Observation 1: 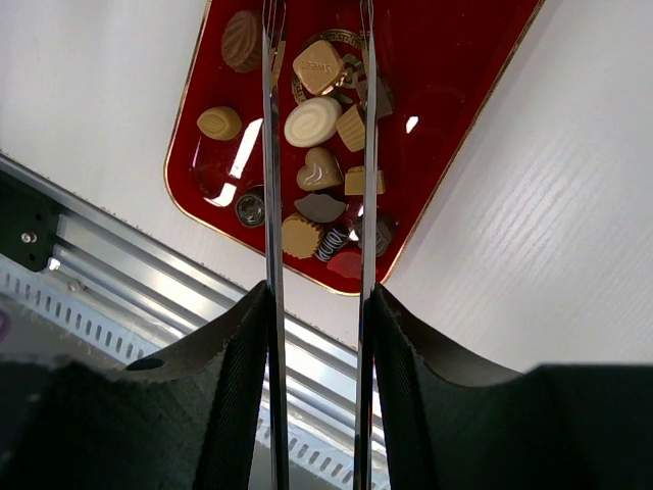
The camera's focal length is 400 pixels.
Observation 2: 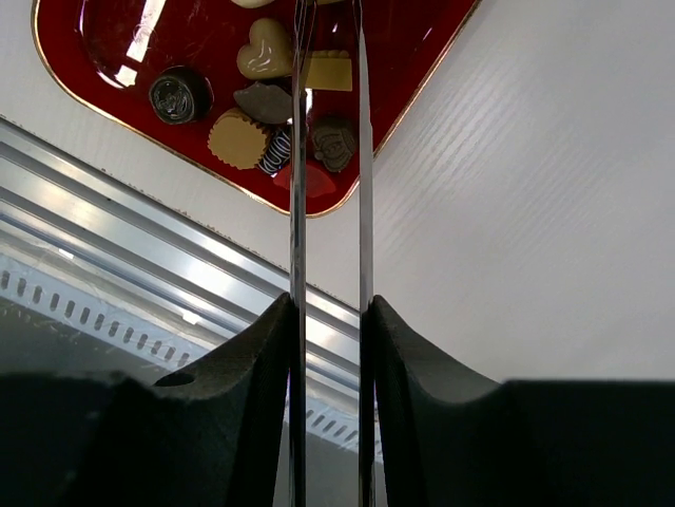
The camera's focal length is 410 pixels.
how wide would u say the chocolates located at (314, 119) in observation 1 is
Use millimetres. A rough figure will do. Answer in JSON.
{"result_mm": 26}
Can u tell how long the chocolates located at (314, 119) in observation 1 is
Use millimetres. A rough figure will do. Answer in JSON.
{"result_mm": 38}
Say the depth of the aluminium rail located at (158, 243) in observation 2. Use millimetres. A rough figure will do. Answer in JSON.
{"result_mm": 265}
